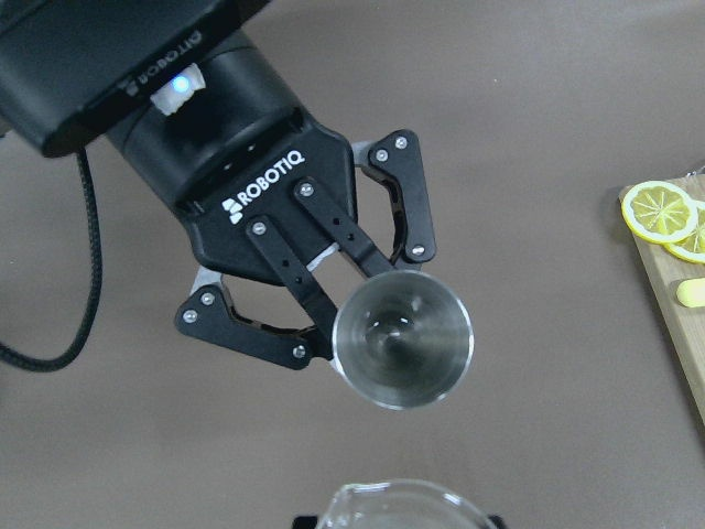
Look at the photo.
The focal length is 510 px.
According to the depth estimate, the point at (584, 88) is 505 millimetres from the camera.
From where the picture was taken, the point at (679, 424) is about 390 millimetres away.
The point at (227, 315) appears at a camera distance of 213 millimetres.
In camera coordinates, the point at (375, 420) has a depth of 401 millimetres.
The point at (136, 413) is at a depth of 410 millimetres.
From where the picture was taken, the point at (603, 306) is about 426 millimetres away.
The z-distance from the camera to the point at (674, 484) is 376 millimetres.
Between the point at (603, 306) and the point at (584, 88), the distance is 225 millimetres.
